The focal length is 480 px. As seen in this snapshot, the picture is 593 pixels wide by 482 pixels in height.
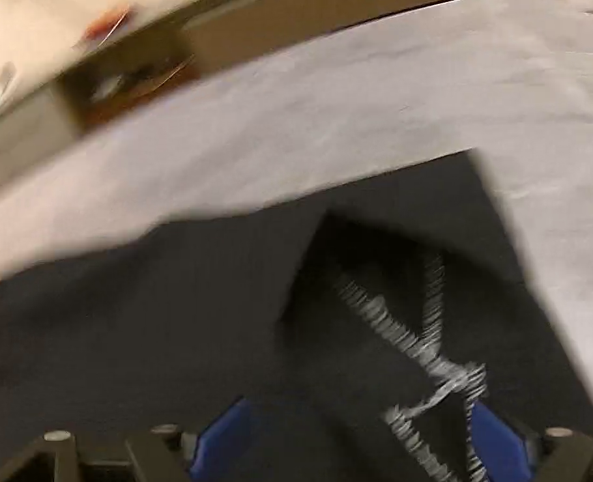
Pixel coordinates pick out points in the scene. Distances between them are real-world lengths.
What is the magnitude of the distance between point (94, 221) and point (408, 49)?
13.17 inches

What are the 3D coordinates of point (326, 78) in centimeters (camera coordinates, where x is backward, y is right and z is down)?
(-45.3, 2.6, -15.7)

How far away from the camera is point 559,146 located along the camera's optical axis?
10.68 inches

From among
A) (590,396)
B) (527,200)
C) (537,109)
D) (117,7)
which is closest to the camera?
(590,396)

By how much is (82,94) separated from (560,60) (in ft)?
5.817

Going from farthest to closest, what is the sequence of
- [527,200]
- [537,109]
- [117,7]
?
[117,7], [537,109], [527,200]

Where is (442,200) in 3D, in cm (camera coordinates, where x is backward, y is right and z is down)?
(-26.4, 8.1, -2.3)

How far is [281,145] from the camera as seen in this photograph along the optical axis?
376mm

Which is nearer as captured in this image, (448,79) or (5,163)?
(448,79)

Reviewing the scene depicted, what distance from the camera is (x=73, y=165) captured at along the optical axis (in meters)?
0.527

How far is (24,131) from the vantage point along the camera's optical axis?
1.657m

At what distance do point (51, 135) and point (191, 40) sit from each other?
643mm

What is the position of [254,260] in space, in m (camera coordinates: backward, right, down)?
(-0.281, -0.024, 0.011)

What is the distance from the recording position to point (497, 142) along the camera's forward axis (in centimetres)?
29.1

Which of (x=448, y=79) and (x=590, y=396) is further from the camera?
(x=448, y=79)

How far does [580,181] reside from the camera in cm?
24.2

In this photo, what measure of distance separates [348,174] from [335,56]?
237mm

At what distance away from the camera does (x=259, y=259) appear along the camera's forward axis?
279 mm

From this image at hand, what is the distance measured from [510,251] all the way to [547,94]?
17.0 centimetres

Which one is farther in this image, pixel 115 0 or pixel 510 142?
pixel 115 0

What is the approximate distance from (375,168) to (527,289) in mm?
135

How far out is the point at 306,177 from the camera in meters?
0.328

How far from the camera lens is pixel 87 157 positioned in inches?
20.72
